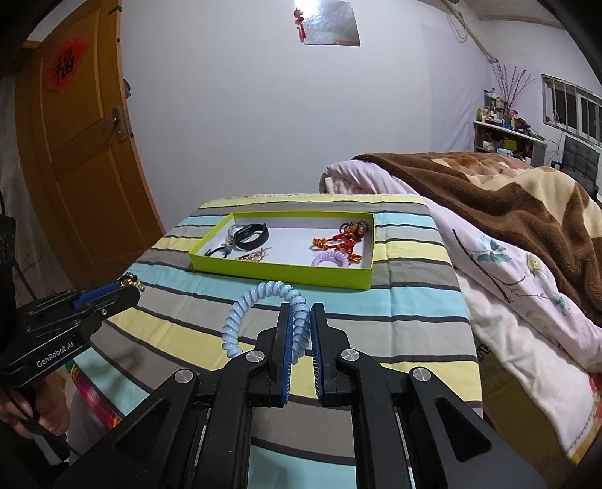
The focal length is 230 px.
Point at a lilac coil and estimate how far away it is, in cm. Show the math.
Pixel: (331, 255)
Edges: (315, 257), (348, 259)
Apparent size = √((348 − 315)² + (259 − 257)²) = 33 px
Real size ≈ 4.7 cm
Distance from the camera = focal length × real size / apparent size = 230 × 4.7 / 33 = 32.8 cm
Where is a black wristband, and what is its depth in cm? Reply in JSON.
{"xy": [249, 230], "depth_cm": 41.9}
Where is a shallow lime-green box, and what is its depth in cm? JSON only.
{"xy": [287, 242], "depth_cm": 39.4}
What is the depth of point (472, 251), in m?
0.38
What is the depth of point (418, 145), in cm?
153.1
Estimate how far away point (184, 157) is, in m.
1.21
